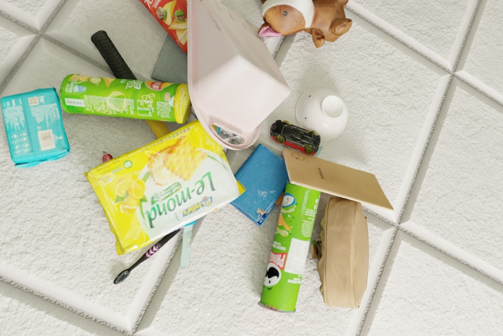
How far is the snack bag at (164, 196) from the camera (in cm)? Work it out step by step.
Opposite edges: (105, 216), (226, 158)
True span ~ 23.4 cm
Span in the image = sqrt((226 - 105)**2 + (216 - 158)**2) = 134 px
Focal length ~ 520 px
Depth = focal length * true span / span in the image = 520 * 23.4 / 134 = 90.8 cm
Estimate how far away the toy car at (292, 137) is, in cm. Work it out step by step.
Opposite edges: (270, 127), (319, 146)
True span ~ 10.8 cm
Span in the image = sqrt((319 - 270)**2 + (146 - 127)**2) = 53 px
Depth = focal length * true span / span in the image = 520 * 10.8 / 53 = 106.0 cm
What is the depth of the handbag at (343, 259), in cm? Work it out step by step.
Opposite edges: (340, 197), (340, 307)
True span ~ 21.0 cm
Span in the image = 307 - 197 = 110 px
Depth = focal length * true span / span in the image = 520 * 21.0 / 110 = 99.3 cm
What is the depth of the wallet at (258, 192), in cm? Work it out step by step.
Opposite edges: (281, 157), (240, 211)
True span ~ 13.2 cm
Span in the image = sqrt((281 - 240)**2 + (211 - 157)**2) = 68 px
Depth = focal length * true span / span in the image = 520 * 13.2 / 68 = 100.9 cm
